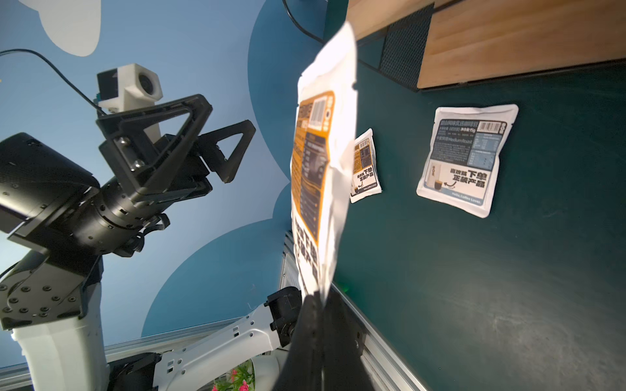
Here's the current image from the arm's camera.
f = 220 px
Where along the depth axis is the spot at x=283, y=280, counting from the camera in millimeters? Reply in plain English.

Roughly 773 mm from the viewpoint.

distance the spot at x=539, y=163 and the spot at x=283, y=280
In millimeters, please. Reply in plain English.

Looks like 722 mm.

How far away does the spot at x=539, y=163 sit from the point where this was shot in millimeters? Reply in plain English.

Close to 226 mm.

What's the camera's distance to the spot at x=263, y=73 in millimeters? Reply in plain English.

It's roughly 644 mm from the lens.

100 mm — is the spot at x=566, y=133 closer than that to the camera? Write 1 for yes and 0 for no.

0

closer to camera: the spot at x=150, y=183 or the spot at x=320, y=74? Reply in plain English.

The spot at x=320, y=74 is closer to the camera.

